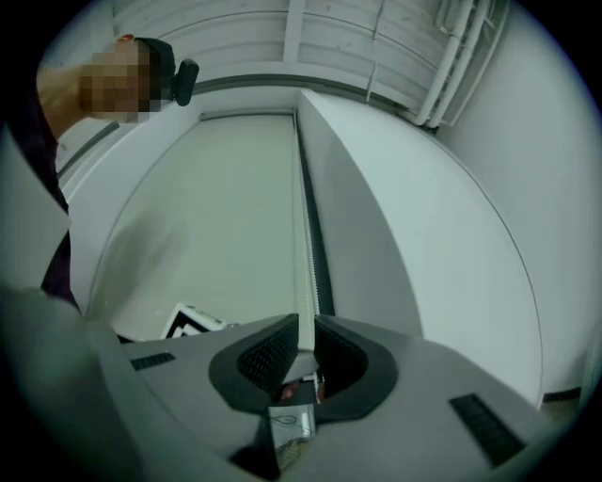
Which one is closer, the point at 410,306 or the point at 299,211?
the point at 410,306

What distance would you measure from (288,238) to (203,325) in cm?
27.5

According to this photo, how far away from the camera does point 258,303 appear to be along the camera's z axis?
0.28m

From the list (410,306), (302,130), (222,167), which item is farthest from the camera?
(302,130)

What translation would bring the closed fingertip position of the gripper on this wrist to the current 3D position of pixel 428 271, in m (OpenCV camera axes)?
(0.138, -0.021, 0.010)

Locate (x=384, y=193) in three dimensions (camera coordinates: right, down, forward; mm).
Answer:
(109, -63, 168)

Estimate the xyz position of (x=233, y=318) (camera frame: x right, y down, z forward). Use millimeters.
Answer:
(-139, 159, 253)

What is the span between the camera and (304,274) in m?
0.33

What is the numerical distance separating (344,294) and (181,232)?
0.45 m

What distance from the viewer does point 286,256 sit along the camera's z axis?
342 millimetres

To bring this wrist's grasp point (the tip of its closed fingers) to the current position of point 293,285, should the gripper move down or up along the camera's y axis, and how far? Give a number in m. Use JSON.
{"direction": "down", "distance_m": 0.048}

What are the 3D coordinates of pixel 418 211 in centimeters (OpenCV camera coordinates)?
(16.1, -4.1, 16.2)

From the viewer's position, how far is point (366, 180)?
179 mm

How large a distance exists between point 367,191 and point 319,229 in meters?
0.24

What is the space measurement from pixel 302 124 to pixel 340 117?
1.404 ft

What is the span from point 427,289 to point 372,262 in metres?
0.08

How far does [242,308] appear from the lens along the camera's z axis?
0.27 m

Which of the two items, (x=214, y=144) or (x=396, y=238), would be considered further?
(x=214, y=144)

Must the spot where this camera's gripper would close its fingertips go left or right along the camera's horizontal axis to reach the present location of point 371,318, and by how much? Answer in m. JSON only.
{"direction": "right", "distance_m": 0.104}

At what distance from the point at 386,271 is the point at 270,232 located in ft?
0.96

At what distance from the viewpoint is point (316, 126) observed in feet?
1.35

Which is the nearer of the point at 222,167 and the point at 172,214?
the point at 172,214

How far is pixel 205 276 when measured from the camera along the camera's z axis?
0.939ft

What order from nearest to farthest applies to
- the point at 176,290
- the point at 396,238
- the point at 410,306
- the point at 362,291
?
the point at 410,306, the point at 396,238, the point at 362,291, the point at 176,290

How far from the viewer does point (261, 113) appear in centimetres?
84.4

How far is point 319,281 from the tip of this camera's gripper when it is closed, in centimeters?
24.3

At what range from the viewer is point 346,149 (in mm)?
224
